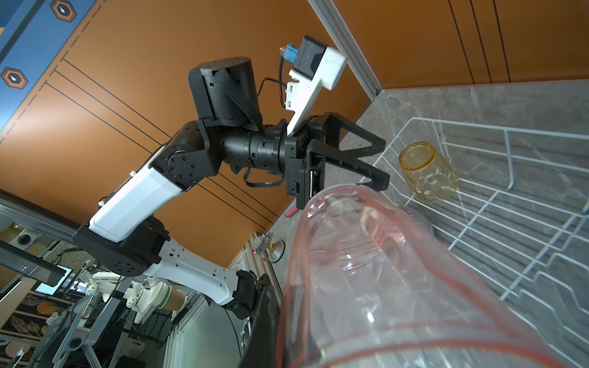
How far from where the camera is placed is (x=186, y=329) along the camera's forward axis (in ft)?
2.707

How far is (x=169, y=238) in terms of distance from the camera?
0.432m

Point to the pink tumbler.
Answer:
(383, 271)

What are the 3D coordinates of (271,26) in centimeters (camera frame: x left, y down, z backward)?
(5.0, -44.5, -64.6)

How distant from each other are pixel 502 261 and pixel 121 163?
90.6 centimetres

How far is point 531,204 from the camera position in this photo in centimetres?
32.2

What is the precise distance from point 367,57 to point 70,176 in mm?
1009

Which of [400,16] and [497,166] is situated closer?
[497,166]

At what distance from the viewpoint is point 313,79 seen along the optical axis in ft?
0.670

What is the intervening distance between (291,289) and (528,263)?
40.0 cm

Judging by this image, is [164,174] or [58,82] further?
[58,82]

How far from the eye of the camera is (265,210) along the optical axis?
33.02 inches

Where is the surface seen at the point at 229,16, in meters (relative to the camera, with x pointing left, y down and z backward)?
(0.168, -0.442, -0.603)

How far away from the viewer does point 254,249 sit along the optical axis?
65.0 centimetres

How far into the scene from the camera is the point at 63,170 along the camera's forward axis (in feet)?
1.940

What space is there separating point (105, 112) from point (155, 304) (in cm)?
75.0

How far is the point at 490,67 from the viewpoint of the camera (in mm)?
481

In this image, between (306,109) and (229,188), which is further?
(229,188)
